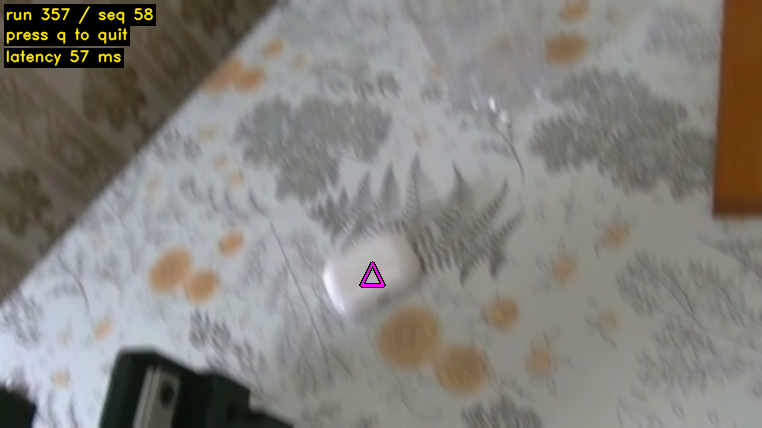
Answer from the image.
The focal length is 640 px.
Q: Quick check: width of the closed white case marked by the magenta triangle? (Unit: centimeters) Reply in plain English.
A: The closed white case marked by the magenta triangle measures 6.0cm across.
